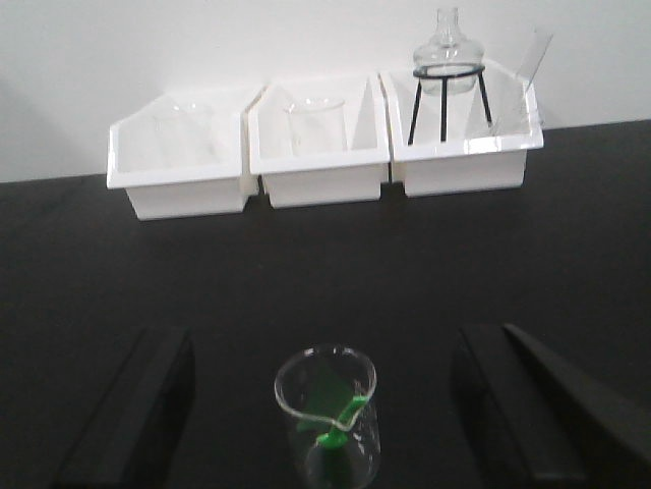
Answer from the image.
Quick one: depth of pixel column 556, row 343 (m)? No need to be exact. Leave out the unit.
0.33
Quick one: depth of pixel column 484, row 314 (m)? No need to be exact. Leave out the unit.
0.37
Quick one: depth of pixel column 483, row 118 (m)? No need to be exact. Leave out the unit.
0.62
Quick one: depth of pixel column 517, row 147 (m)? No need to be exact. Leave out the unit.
0.53
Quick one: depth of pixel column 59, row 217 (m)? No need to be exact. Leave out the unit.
0.65
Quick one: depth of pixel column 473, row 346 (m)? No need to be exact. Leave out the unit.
0.10
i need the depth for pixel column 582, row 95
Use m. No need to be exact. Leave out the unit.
0.73
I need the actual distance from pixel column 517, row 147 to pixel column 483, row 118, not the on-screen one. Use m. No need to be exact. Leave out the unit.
0.11
